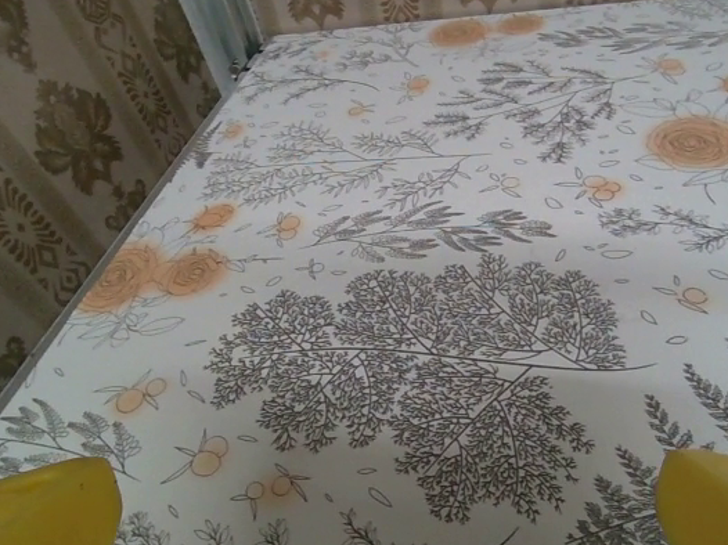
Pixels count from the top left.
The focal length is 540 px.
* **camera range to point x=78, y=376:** 0.228 m
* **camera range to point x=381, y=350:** 0.204 m
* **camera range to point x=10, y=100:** 0.302 m
